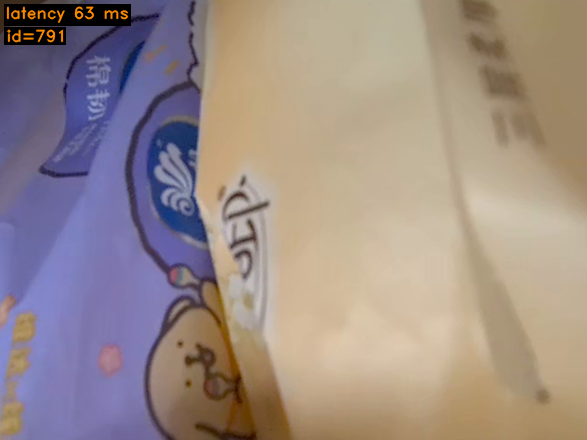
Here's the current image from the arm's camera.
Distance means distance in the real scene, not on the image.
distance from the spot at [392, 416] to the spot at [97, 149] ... 62 mm
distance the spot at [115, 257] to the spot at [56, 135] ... 37 mm
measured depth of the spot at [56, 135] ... 109 mm
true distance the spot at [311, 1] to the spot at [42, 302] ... 58 mm
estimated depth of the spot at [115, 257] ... 85 mm
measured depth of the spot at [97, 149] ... 95 mm
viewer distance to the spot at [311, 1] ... 71 mm
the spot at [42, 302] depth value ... 89 mm
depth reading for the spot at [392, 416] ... 61 mm
